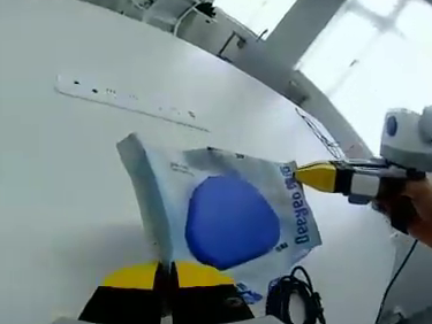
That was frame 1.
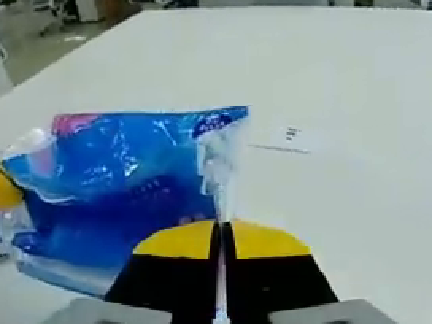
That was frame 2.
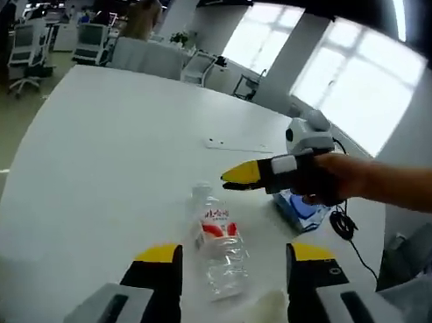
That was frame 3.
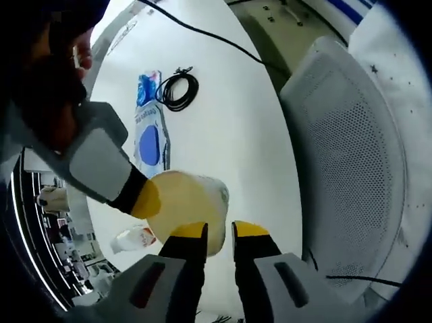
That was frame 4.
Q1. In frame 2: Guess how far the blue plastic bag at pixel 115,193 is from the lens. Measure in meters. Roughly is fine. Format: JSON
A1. {"value_m": 0.15}

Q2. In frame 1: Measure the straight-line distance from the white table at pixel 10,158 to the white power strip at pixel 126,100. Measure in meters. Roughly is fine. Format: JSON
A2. {"value_m": 0.22}

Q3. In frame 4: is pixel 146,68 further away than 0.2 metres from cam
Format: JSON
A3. {"value": true}

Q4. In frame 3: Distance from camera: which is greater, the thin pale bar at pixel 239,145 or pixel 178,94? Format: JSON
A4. {"value": "pixel 178,94"}

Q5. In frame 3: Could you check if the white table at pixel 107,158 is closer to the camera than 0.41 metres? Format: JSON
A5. {"value": true}

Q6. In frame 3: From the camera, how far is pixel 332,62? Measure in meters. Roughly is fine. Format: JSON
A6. {"value_m": 2.15}

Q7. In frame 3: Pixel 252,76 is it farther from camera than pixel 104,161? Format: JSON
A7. {"value": true}

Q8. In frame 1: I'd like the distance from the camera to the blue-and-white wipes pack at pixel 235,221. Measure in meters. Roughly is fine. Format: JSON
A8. {"value_m": 0.18}

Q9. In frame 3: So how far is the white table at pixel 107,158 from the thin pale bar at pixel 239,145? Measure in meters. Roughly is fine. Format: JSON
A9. {"value_m": 0.39}

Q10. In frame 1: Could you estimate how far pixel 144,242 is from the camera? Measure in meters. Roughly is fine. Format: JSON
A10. {"value_m": 0.23}

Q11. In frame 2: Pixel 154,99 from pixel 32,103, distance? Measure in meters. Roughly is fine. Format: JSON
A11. {"value_m": 0.31}

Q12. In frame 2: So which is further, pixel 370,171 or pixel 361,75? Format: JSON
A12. {"value": "pixel 361,75"}

